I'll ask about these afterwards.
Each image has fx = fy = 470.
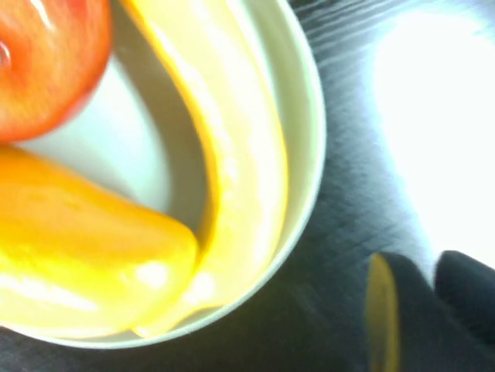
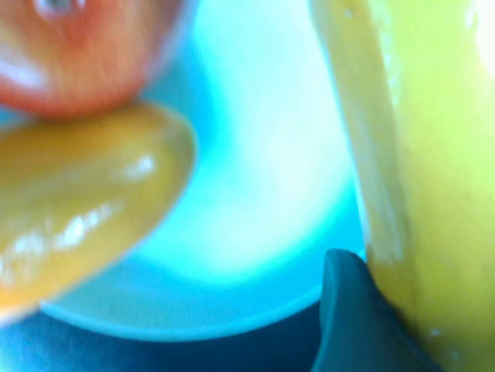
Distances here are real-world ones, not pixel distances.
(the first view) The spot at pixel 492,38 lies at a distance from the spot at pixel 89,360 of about 23.3 centimetres.
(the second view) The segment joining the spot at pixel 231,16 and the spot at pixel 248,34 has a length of 0.8 centimetres.
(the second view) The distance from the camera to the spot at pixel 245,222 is 19.1 centimetres.
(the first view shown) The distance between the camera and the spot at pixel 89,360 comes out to 22.3 centimetres.
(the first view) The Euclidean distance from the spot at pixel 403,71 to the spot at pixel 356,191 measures 5.6 centimetres.
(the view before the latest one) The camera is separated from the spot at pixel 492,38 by 20.3 centimetres.
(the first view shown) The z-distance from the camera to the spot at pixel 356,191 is 21.6 centimetres.
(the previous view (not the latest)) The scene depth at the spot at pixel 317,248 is 22.0 centimetres.
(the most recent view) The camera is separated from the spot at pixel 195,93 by 17.4 centimetres.
